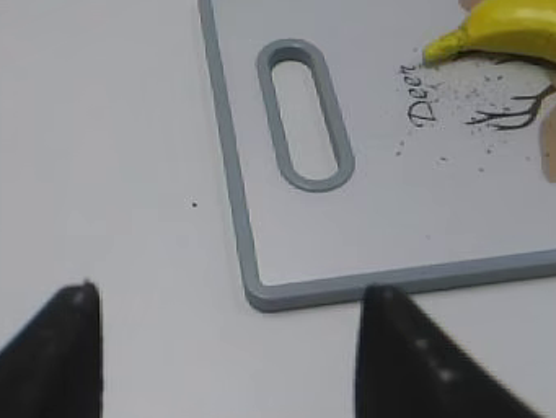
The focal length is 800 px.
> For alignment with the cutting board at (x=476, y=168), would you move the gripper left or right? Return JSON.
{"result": "right"}
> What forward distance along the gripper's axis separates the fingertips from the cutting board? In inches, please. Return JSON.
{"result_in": 10.9}
